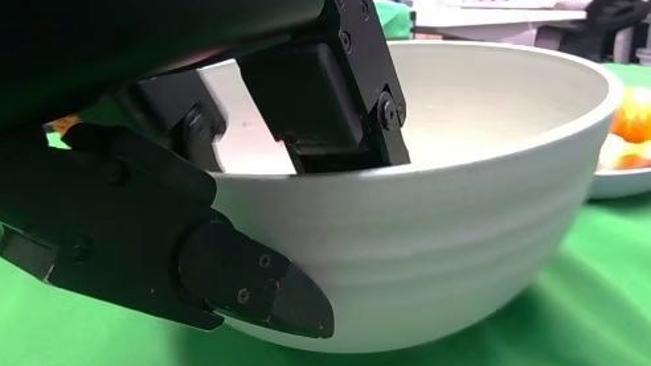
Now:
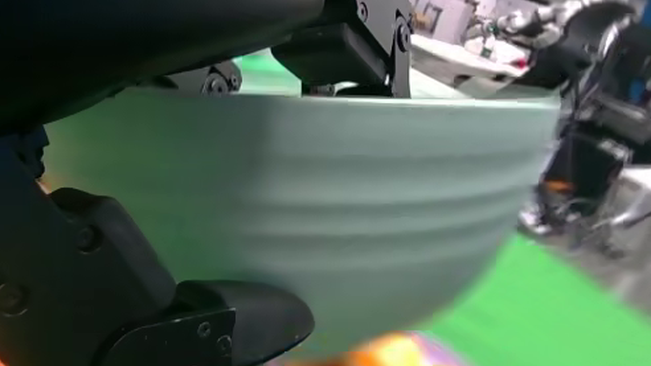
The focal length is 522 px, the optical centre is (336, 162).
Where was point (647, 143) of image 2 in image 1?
out of view
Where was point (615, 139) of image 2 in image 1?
out of view
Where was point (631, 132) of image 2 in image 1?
out of view
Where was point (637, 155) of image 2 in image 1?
out of view
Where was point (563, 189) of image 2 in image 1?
out of view
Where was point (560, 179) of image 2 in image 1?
out of view
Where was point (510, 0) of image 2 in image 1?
out of view
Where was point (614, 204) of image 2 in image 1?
out of view
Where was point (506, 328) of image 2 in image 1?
out of view
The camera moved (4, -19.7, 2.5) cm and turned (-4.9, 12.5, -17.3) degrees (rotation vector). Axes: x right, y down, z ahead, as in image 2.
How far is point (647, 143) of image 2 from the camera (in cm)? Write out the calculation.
Match in image 1: out of view, so can't triangulate
Estimated depth ≈ 335.7 cm
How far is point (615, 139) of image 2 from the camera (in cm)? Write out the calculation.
Match in image 1: out of view, so can't triangulate
Estimated depth ≈ 335.1 cm
